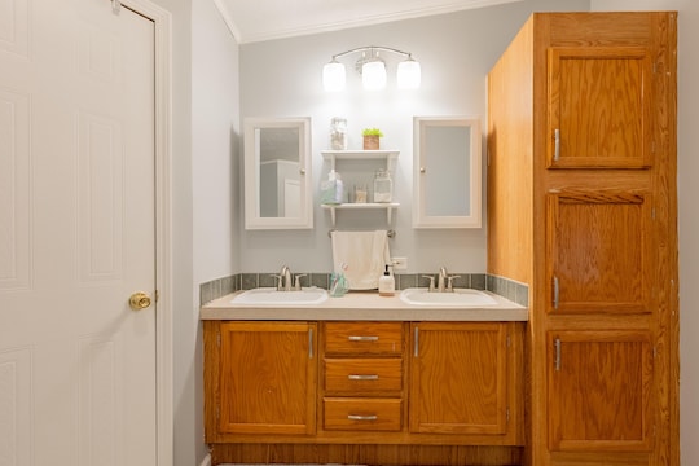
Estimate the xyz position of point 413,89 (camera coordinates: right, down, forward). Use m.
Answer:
(0.41, -0.90, 2.63)

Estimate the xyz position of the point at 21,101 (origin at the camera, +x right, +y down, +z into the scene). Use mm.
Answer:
(-1058, -423, 1369)

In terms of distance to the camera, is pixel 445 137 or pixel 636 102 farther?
pixel 445 137

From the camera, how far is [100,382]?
1560 millimetres

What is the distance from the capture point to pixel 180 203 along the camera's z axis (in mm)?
1861

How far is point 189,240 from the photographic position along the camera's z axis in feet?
6.24

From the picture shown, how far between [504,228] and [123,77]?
6.39ft

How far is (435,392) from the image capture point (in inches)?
78.6

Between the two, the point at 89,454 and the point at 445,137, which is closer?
the point at 89,454

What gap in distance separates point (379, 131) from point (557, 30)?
3.47 ft

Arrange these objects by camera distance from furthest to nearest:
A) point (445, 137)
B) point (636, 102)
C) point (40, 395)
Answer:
point (445, 137)
point (636, 102)
point (40, 395)

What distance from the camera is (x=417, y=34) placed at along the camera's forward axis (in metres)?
2.65

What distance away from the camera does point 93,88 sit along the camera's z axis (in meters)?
1.56

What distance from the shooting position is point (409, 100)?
2632mm

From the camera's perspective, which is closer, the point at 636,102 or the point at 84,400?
the point at 84,400

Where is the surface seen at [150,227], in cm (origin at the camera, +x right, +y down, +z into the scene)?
(-83, -2, 175)

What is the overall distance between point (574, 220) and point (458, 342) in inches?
30.7

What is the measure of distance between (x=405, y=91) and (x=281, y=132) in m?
0.83

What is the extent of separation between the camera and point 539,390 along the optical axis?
1.86m

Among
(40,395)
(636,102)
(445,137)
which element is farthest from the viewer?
(445,137)

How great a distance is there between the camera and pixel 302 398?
2034mm

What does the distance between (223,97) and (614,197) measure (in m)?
2.08

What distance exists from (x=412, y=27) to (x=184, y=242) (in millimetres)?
1929
